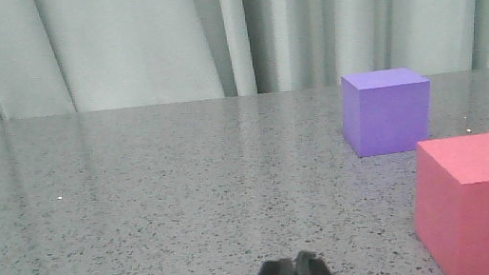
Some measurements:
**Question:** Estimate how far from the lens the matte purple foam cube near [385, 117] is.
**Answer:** 0.389 metres

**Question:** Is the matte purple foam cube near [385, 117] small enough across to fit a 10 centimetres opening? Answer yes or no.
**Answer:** yes

